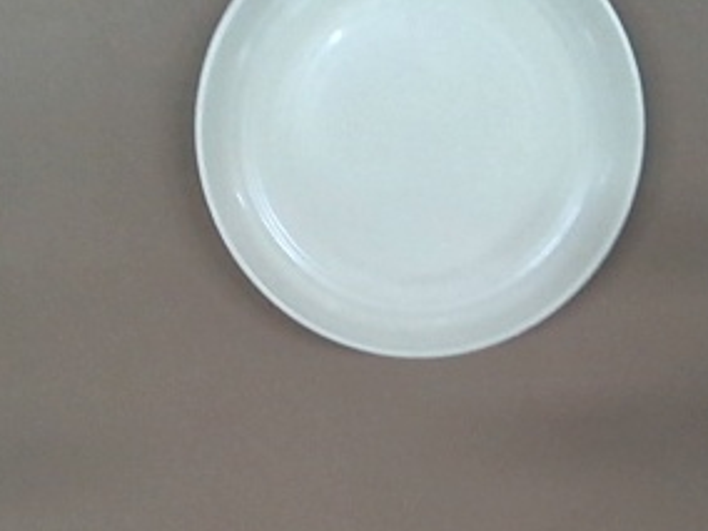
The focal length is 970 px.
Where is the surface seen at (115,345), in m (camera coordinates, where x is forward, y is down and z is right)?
(0.495, 0.042, -0.121)

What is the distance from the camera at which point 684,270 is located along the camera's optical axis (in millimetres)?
470

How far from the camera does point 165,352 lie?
1.624 ft

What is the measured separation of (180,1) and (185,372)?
0.178 m

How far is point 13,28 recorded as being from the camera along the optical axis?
1.510 ft

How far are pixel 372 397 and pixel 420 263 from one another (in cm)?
7.7

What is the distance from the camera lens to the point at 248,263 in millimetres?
455

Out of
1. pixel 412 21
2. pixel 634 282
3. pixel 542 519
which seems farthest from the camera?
pixel 542 519

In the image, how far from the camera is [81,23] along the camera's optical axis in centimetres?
45.8

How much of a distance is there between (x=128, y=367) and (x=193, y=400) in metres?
0.037

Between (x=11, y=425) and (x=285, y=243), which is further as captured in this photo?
(x=11, y=425)

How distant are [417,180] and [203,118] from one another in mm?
101

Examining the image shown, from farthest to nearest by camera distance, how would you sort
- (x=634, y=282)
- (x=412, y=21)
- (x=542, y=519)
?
(x=542, y=519) > (x=634, y=282) > (x=412, y=21)

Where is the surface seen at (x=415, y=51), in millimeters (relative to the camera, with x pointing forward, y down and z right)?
(448, -94, 28)

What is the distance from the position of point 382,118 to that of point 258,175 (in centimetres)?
6.3

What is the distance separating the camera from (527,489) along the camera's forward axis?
1.648ft

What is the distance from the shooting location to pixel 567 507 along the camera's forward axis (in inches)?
19.82

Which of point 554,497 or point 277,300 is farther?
point 554,497

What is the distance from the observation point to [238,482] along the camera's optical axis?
1.676 ft

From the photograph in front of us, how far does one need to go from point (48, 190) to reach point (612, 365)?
0.290 metres

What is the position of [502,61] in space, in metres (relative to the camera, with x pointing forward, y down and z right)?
(0.446, -0.090, 0.067)

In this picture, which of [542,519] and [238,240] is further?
[542,519]

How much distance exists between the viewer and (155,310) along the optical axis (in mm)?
489
